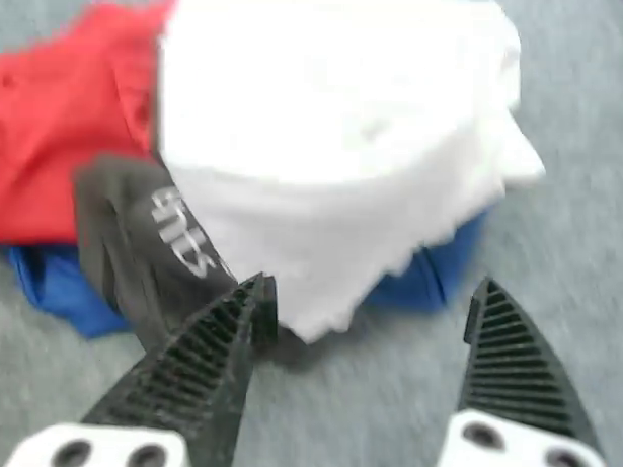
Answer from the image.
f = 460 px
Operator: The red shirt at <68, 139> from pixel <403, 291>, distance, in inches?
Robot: About 7 in
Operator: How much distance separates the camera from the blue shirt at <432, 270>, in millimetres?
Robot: About 246 mm
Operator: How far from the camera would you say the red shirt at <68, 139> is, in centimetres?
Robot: About 22 cm
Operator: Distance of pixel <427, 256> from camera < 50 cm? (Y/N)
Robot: Y
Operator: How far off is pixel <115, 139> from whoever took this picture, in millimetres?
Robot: About 222 mm
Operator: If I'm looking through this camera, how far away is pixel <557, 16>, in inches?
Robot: About 13 in
